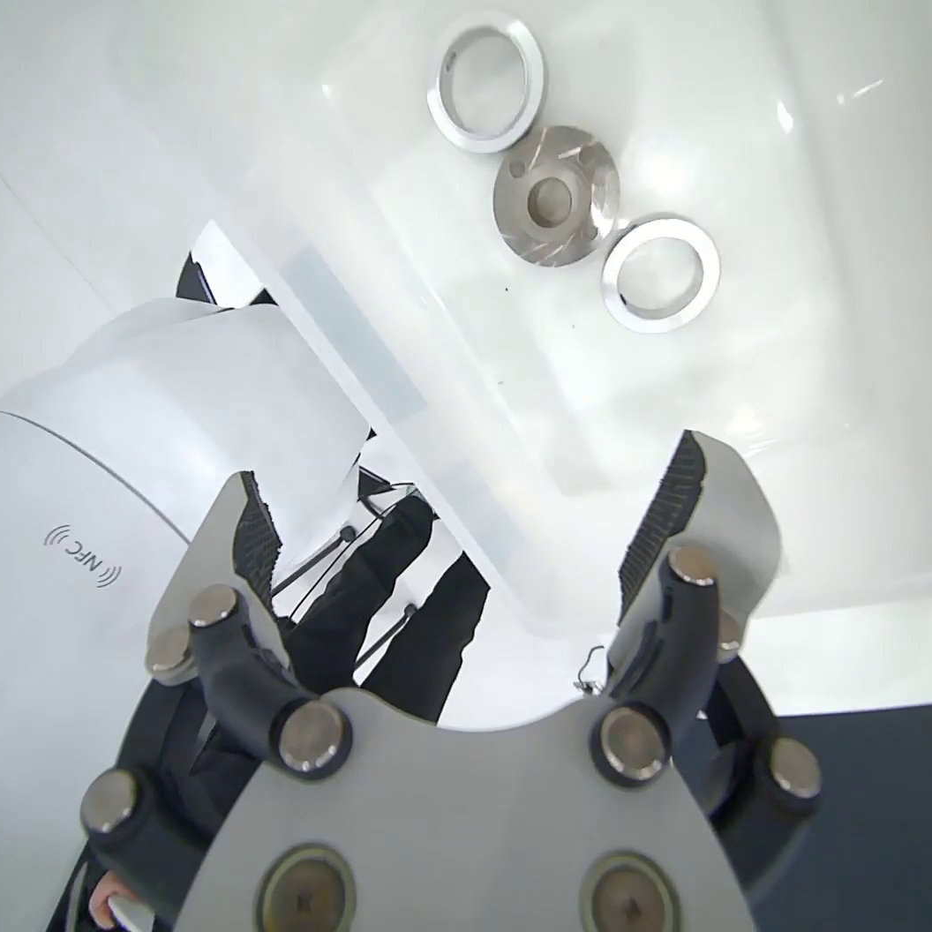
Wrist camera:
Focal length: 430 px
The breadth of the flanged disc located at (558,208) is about 55 mm.
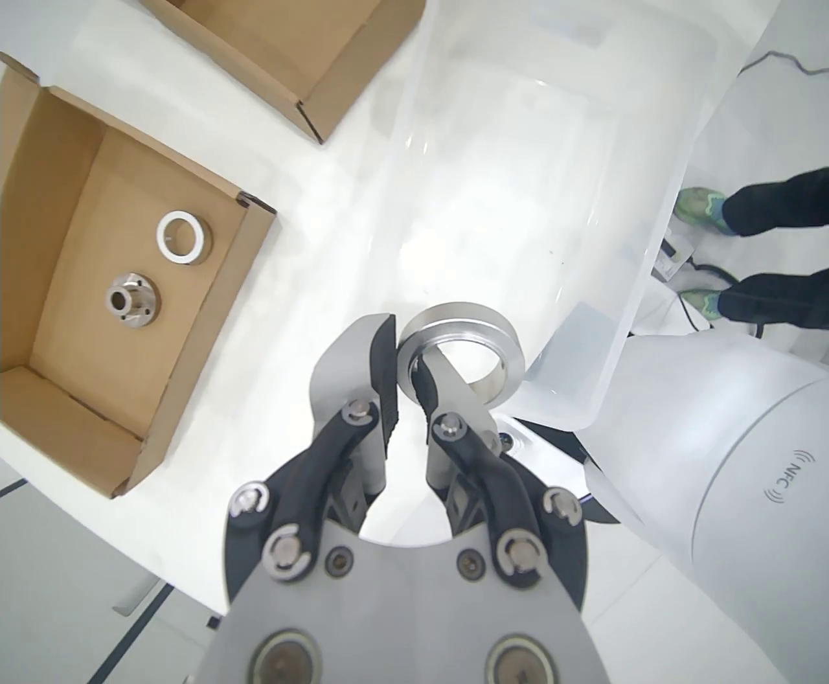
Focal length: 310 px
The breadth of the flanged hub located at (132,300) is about 48 mm.
